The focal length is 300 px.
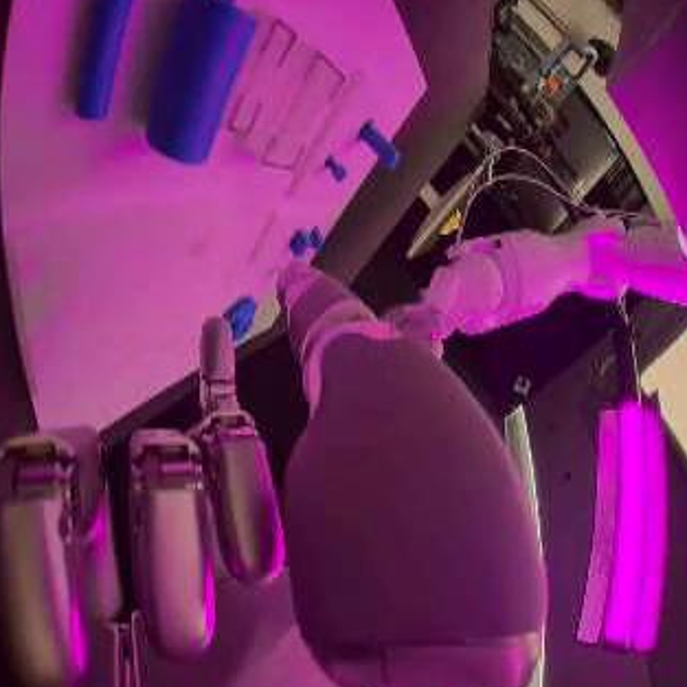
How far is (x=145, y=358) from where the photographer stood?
0.240 m

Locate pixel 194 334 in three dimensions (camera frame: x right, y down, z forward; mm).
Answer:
(-162, -11, 297)

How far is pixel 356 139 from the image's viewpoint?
284mm

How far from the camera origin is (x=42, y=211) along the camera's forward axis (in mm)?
84

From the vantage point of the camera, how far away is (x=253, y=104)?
14.5 cm

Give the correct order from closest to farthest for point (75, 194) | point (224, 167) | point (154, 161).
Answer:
point (75, 194) < point (154, 161) < point (224, 167)

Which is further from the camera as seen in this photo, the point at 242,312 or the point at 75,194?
the point at 242,312

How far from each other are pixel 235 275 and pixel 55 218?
0.196 metres

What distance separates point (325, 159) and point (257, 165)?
82 mm

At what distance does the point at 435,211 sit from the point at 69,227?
1.798 metres

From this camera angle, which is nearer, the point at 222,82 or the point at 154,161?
the point at 222,82

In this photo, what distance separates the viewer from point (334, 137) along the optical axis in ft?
0.812

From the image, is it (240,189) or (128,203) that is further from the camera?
(240,189)

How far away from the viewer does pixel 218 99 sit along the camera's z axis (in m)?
0.101

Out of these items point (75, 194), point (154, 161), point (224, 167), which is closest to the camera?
point (75, 194)

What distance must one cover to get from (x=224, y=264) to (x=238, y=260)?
0.77 inches

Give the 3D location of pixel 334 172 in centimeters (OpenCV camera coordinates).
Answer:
(-0.4, -12.8, 26.4)

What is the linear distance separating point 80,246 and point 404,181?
545 millimetres

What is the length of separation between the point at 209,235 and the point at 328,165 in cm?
12.5

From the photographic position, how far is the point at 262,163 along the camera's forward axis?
0.178 metres

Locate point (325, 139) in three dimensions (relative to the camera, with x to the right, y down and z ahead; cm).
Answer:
(-1.0, -14.1, 23.7)

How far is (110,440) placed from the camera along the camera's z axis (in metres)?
0.269

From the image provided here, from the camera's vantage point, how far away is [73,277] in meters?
0.120
